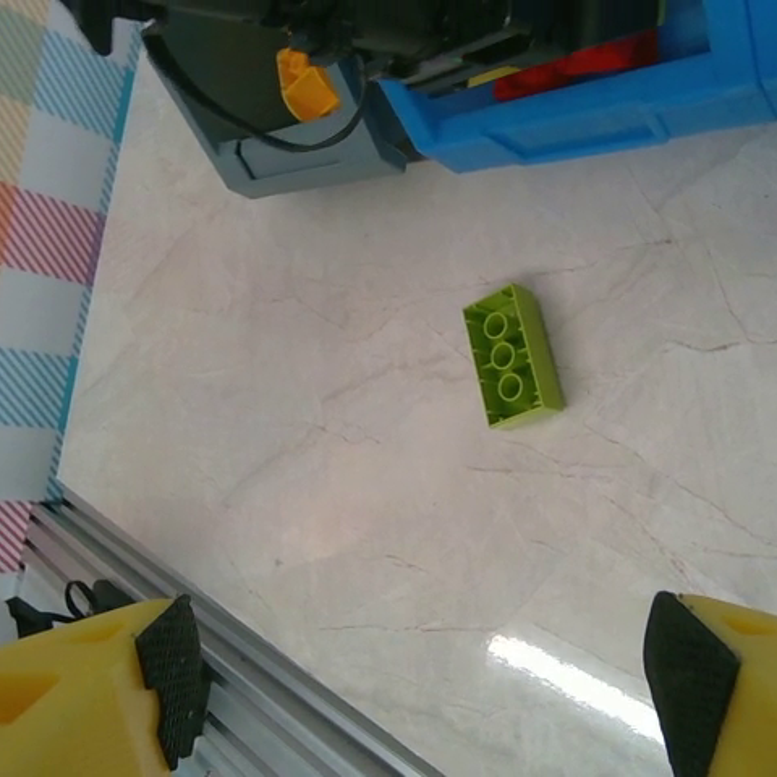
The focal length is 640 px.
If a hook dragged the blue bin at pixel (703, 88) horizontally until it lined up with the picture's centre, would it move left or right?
Left.

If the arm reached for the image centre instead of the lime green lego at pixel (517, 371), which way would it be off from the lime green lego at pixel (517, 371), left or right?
Left.

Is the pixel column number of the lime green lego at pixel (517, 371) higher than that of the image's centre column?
Yes.

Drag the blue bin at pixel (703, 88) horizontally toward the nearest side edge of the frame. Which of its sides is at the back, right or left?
Left.

